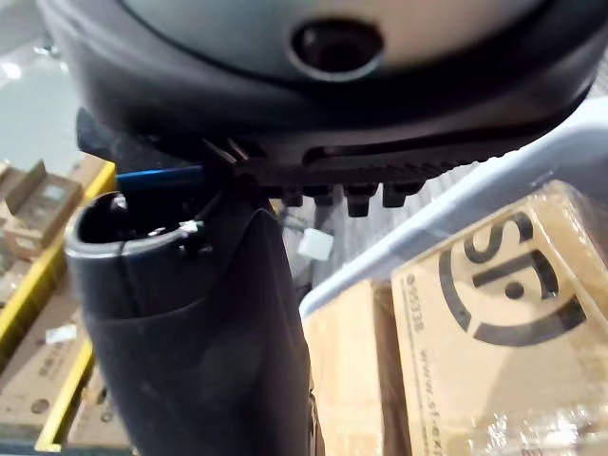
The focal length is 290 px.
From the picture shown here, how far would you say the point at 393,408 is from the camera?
18.8cm

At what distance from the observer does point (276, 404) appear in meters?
0.067

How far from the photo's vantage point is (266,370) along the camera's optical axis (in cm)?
6.2

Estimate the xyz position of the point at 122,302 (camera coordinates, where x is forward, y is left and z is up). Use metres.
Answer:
(0.046, 0.030, -0.011)

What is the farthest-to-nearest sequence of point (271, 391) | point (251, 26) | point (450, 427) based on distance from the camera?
point (450, 427)
point (271, 391)
point (251, 26)

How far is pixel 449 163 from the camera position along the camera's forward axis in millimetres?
69

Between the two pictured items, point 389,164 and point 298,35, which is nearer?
point 298,35

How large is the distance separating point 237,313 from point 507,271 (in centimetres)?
15.3

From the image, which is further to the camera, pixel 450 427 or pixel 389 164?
pixel 450 427

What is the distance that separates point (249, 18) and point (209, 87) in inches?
0.51

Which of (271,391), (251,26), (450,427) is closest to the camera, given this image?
(251,26)

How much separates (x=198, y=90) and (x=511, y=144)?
2.64 inches

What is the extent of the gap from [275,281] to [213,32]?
4.8 cm

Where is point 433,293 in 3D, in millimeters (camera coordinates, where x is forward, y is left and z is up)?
(183, -79, -38)

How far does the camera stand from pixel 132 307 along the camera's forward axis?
47mm

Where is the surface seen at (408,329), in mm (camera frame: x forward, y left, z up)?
(188, -65, -63)

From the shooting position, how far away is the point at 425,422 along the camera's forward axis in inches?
6.38

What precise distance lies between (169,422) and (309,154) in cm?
6.2

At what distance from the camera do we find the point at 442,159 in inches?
2.65

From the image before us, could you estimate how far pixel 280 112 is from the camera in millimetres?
54

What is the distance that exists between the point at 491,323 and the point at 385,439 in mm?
98

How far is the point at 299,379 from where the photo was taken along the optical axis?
0.076 metres

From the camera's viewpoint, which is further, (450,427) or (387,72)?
(450,427)
